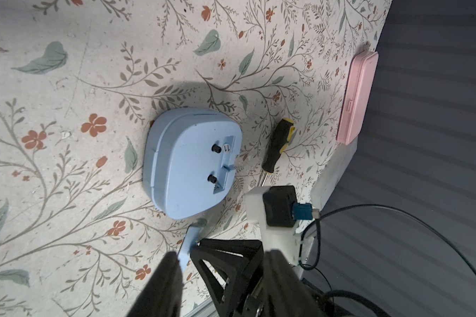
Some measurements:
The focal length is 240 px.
How far should the hand move laterally to line up with the alarm near (x=189, y=166)? left 2.5 cm
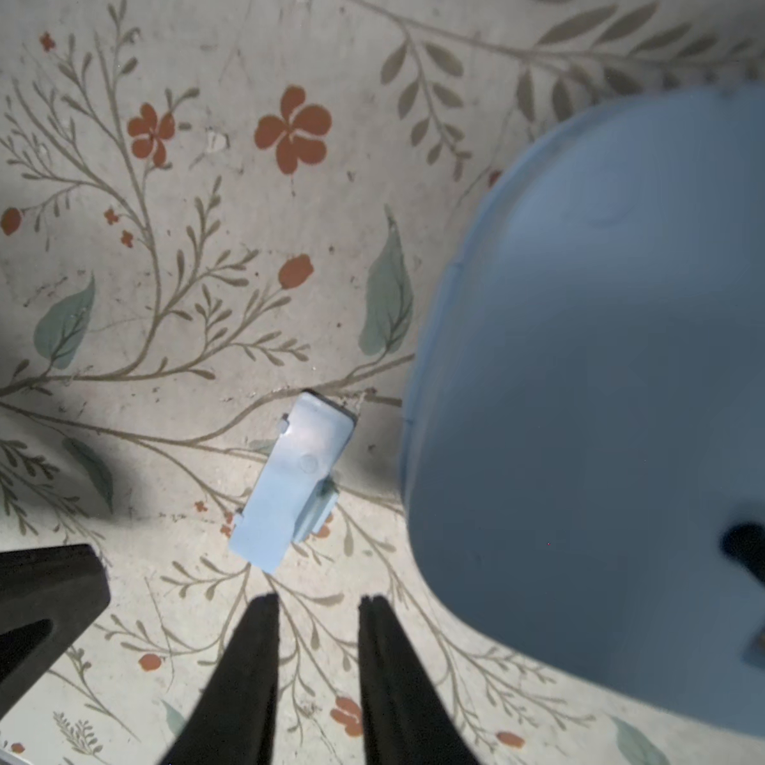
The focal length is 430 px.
How far should the hand move laterally to line up with the small flat light-blue cover near (x=292, y=483)? left 1.0 cm
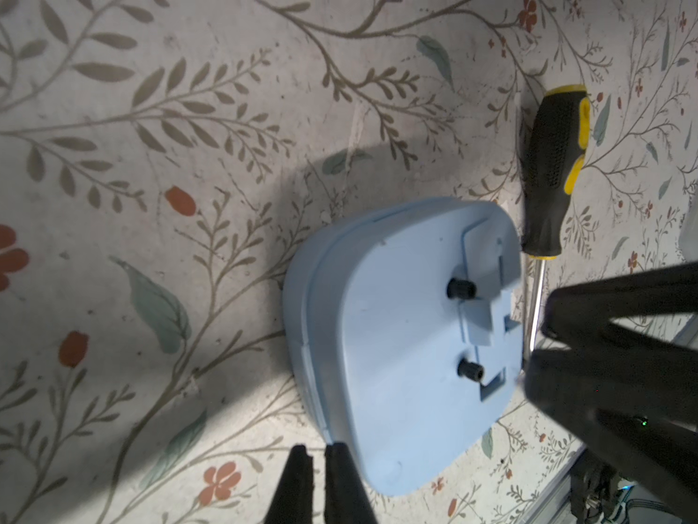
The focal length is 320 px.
How far should the hand move laterally to line up with the flat battery cover near (x=486, y=254)? right 5.7 cm
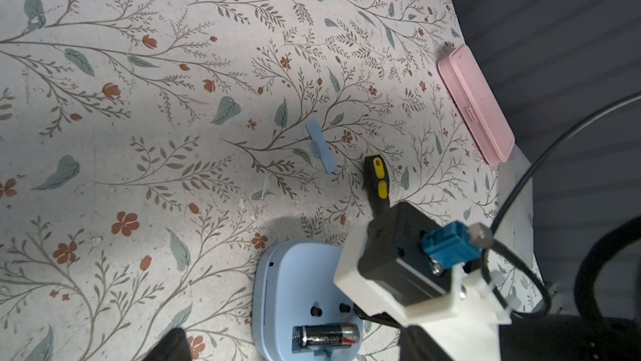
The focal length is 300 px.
How far should the hand move laterally to line up with the alarm near (x=295, y=275)? right 0.3 cm
